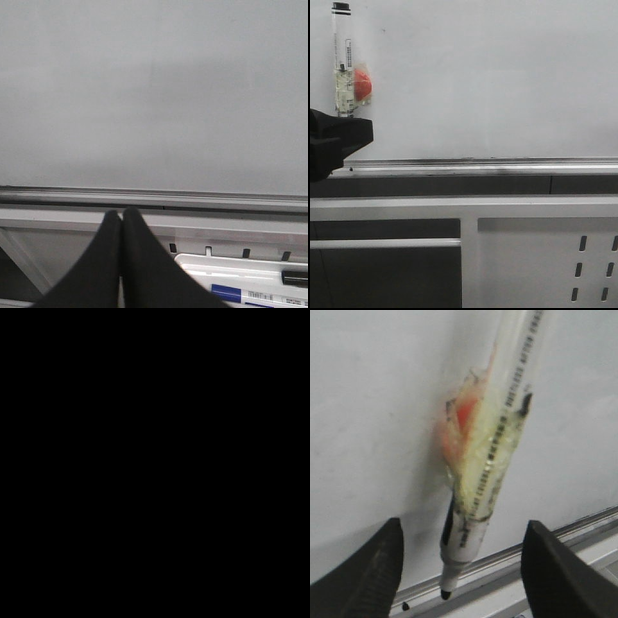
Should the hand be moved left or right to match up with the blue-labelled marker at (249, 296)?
right

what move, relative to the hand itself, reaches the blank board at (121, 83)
left: 1 mm, up: 37 mm, forward: 111 mm

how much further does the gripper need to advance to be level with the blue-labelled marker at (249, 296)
155 mm

